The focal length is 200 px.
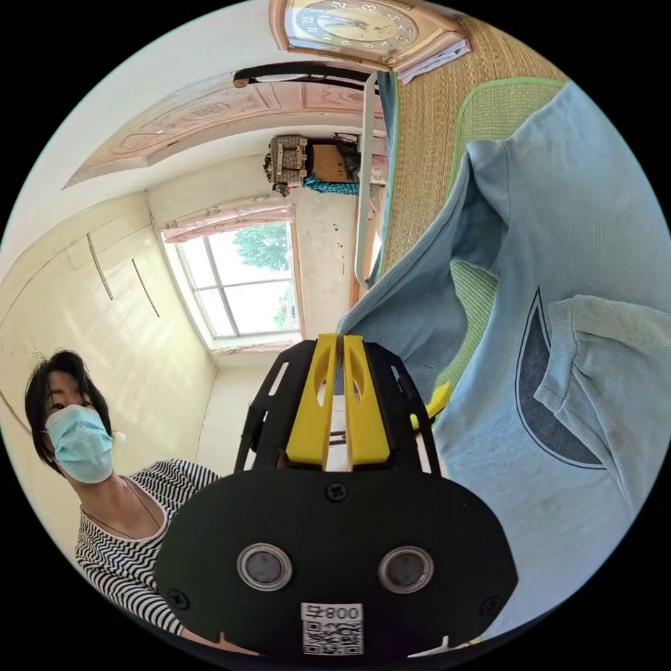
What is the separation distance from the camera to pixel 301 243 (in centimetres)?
253.0

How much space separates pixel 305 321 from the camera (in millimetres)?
3519

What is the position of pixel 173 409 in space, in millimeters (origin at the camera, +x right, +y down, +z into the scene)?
(-2698, 1126, 2406)

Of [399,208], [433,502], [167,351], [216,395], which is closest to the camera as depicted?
[433,502]

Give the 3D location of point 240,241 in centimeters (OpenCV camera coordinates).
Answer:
(-148.5, -148.8, 251.7)

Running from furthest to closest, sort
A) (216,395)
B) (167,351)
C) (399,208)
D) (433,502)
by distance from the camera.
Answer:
1. (216,395)
2. (167,351)
3. (399,208)
4. (433,502)

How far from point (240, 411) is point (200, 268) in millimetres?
2700

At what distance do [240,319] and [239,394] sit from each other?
1511 millimetres

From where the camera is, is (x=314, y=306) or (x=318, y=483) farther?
(x=314, y=306)

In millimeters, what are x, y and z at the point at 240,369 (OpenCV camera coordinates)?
(-2155, 639, 3975)

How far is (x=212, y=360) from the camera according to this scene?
377.5 cm

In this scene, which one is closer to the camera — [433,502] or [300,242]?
[433,502]

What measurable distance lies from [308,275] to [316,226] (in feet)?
2.516

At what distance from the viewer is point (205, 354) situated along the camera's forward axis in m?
3.523

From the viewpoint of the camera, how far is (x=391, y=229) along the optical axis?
56.3 centimetres

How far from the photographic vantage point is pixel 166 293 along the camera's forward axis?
2423mm

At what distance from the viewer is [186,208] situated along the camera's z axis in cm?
184.4

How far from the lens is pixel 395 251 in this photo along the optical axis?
569 mm

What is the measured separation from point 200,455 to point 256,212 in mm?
4092

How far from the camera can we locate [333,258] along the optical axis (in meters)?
2.744

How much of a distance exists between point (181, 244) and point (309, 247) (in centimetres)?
219.9

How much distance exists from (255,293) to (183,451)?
121.33 inches
